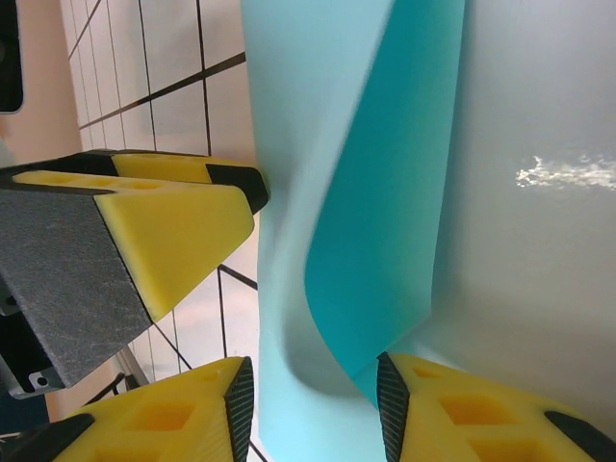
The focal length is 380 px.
Work out which of the spot at pixel (315,83) and the spot at pixel (562,377) is closer to the camera. -> spot at pixel (562,377)
Would the spot at pixel (66,100) be farther from the viewpoint than the spot at pixel (443,148)? (Y/N) -> Y.
distance from the spot at pixel (315,83) to the spot at pixel (66,100)? [cm] Leave out the unit. -> 62.9
What depth would a depth sensor at the camera report for the spot at pixel (170,400)? [cm] Leave out the unit. -> 7.0
How far away from the viewer does the spot at pixel (493,14) sit? [cm] Leave out the unit. -> 7.6
